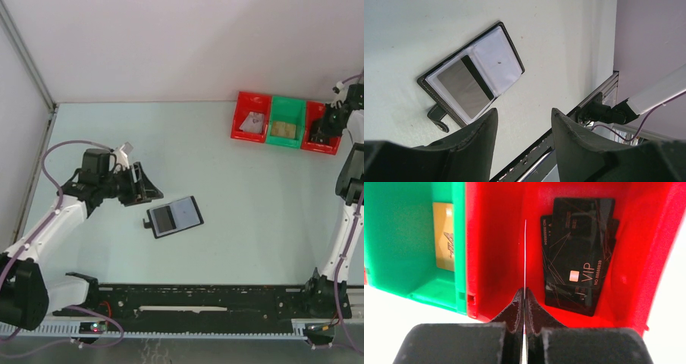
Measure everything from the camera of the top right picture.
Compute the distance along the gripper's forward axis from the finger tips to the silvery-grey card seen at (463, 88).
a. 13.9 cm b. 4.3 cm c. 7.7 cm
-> c.
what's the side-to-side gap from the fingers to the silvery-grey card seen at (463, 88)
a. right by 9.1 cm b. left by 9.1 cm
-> b.
